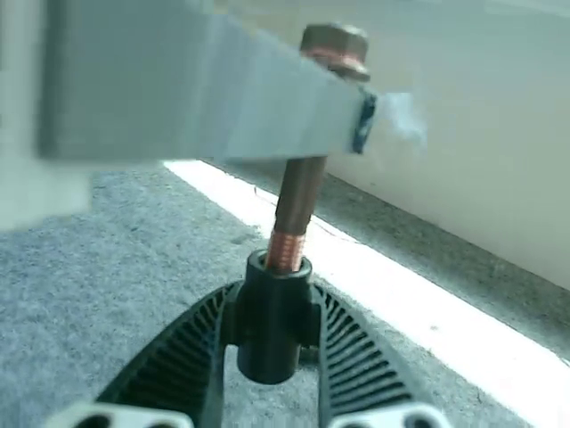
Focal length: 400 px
The sleeve at (267, 352) has a depth from the camera of 117mm.
The surface at (337, 245) has a depth from the camera of 407mm.
The depth of the surface at (48, 381) is 225mm.
The surface at (184, 408) sits 77mm from the camera.
The distance separating the sleeve at (267, 352) and the surface at (454, 250) is roughly 374mm.
Seen from the camera, of the surface at (40, 314) and the surface at (257, 229) the further one is the surface at (257, 229).
The range from the camera to the surface at (454, 250) is 443mm.
The surface at (193, 175) sits 487mm from the camera.
